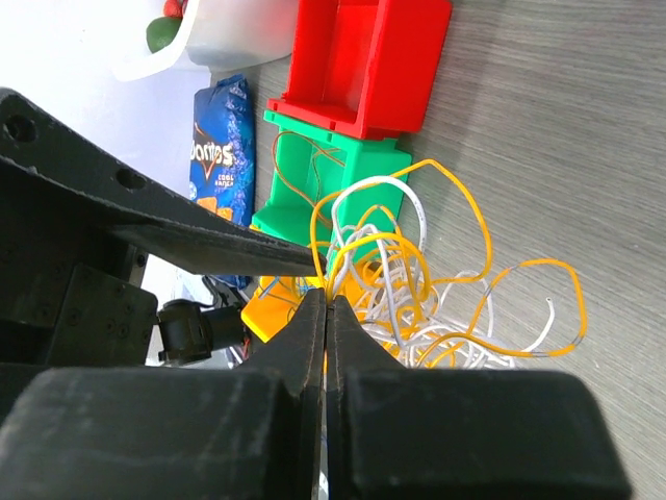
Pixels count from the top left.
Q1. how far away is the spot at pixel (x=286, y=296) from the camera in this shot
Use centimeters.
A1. About 51.3 centimeters

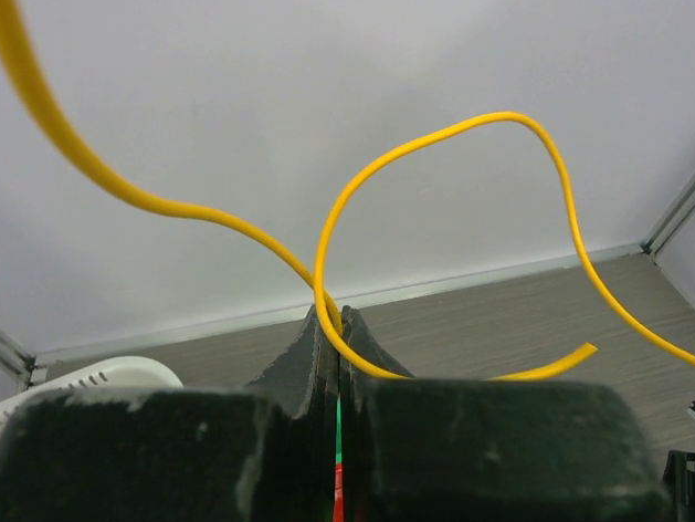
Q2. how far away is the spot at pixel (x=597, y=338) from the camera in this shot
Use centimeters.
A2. About 72.6 centimeters

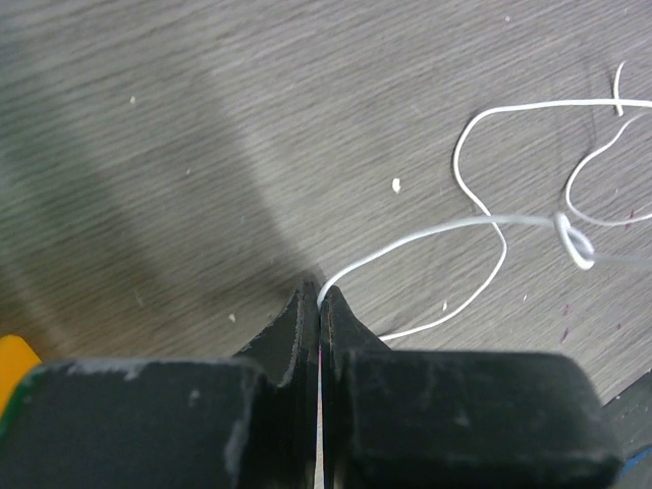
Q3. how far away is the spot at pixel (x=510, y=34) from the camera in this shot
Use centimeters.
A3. About 16.3 centimeters

